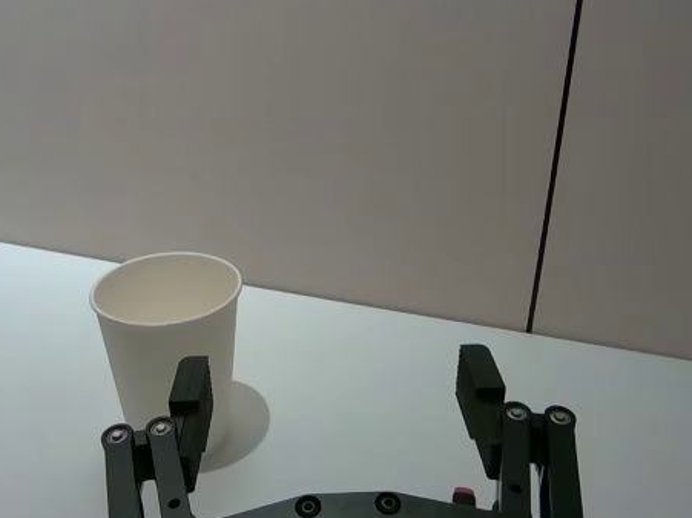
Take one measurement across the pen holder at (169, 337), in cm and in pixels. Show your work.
Actual span ≈ 7.7 cm
Edges: (103, 340), (233, 353)
Span in pixels = √((233 - 103)² + (353 - 340)²) = 131 px
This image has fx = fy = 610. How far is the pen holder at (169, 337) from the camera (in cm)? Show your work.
Distance = focal length × actual span / span in pixels = 610 × 7.7 / 131 = 35.9 cm
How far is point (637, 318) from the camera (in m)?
0.49
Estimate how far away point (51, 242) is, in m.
0.64
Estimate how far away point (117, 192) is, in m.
0.60
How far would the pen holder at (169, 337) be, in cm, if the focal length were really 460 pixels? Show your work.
Distance = focal length × actual span / span in pixels = 460 × 7.7 / 131 = 27.0 cm
